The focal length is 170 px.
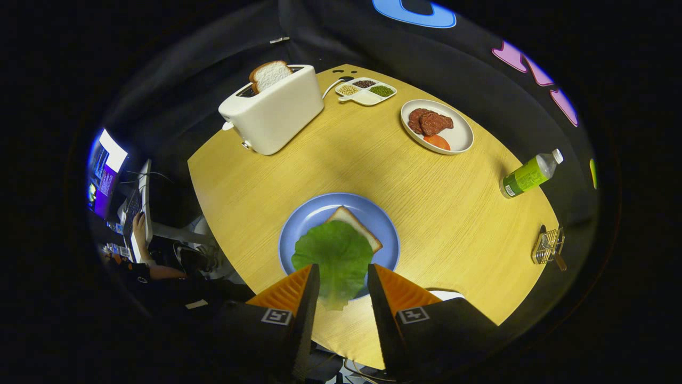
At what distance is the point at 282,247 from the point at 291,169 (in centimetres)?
19.0

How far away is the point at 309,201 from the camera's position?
0.296 metres

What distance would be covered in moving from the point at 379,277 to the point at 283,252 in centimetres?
20.6

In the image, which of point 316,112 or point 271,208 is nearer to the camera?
point 271,208

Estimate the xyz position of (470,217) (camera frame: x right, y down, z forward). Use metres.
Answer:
(0.261, 0.045, 0.296)

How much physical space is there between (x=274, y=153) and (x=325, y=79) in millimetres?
417

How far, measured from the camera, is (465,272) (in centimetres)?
25.5

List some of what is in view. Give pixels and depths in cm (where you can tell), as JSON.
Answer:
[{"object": "wire rack", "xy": [547, 246]}, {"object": "green bottle", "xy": [530, 173]}, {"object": "white toaster", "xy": [274, 112], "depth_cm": 28.4}, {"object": "blue plate", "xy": [319, 213], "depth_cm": 30.7}, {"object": "white plate", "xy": [458, 140], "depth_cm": 35.7}, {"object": "green lettuce leaf", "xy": [333, 255]}]

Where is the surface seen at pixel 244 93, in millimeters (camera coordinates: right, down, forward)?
(-214, -258, 257)

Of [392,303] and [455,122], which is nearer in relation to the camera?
[392,303]

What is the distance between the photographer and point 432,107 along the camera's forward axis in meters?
0.389

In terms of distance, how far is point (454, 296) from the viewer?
0.748 ft

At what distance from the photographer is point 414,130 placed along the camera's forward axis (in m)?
0.362

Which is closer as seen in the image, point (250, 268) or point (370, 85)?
point (250, 268)

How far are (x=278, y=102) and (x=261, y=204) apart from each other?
242mm

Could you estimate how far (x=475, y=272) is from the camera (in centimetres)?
25.1

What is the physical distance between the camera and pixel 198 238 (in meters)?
1.010

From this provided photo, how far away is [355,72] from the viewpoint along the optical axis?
51.7 cm
